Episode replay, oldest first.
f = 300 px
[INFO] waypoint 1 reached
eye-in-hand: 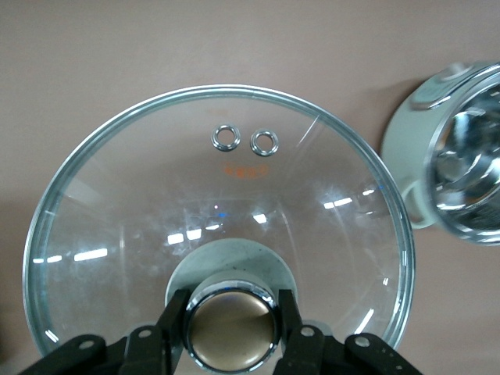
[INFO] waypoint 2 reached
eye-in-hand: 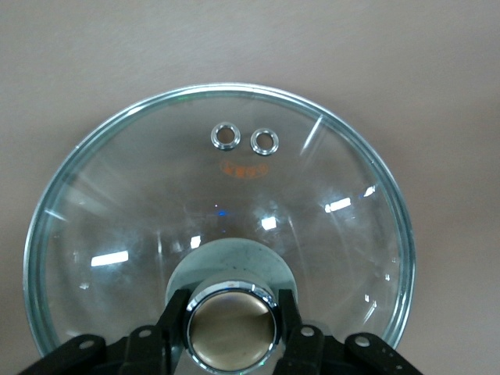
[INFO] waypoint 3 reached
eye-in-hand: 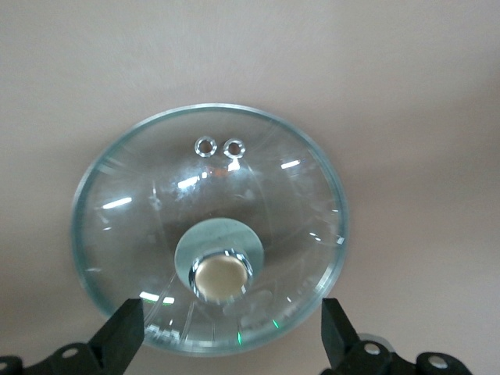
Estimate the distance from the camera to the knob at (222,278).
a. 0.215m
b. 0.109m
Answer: a
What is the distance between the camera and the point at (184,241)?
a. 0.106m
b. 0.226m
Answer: b
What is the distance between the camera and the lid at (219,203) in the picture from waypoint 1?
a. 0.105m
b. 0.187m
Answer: b
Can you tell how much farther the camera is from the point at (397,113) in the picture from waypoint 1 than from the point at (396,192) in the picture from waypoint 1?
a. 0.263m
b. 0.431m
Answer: a
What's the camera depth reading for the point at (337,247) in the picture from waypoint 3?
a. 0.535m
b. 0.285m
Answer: b
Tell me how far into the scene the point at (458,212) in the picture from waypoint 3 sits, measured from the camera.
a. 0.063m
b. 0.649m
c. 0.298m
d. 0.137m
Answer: c
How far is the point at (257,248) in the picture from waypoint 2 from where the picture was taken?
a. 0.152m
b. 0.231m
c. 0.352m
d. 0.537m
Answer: a
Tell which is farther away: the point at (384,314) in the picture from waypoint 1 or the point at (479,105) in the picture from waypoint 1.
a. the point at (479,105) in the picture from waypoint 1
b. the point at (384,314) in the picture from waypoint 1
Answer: a
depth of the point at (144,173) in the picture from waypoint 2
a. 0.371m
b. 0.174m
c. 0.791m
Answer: b
